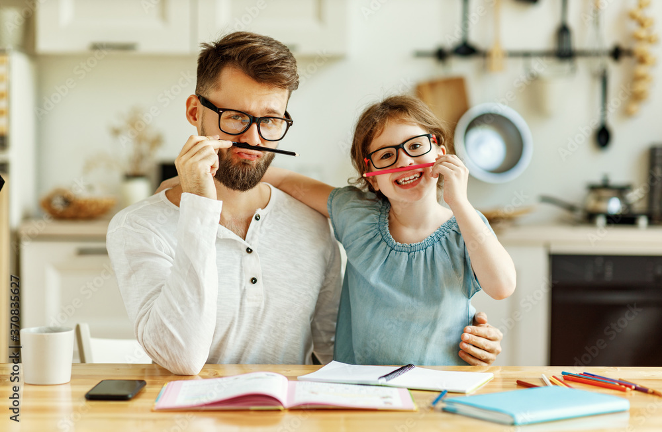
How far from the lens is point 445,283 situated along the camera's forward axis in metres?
1.33

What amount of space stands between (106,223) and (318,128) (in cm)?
125

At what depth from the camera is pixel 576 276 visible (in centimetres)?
263

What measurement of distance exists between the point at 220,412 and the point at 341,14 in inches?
92.6

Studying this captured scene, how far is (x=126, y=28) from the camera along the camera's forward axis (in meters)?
2.82

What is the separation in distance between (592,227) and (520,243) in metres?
0.47

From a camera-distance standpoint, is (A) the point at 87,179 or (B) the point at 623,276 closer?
(B) the point at 623,276

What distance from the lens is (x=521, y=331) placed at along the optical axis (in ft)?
8.71

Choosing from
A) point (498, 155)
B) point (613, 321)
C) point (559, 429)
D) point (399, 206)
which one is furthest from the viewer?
point (498, 155)

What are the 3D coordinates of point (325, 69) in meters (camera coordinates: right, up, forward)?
(-0.03, 0.83, 3.20)

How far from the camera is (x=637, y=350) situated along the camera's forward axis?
266 cm

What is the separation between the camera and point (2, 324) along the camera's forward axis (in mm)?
2713

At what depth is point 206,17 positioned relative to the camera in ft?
9.21

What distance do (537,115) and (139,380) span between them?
2.77m

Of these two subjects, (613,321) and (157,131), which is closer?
(613,321)

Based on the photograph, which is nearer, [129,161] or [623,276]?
[623,276]

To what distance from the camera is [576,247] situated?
2639 mm

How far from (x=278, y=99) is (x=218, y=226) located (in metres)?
0.38

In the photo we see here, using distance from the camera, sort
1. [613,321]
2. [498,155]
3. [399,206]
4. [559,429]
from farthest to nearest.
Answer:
[498,155]
[613,321]
[399,206]
[559,429]

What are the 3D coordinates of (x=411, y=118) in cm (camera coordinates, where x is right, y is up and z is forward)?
(21, 25, 147)

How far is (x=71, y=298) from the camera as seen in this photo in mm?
2695

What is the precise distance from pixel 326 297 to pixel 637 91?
7.93 ft

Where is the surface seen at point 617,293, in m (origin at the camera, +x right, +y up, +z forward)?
(1.32, -0.36, 2.62)
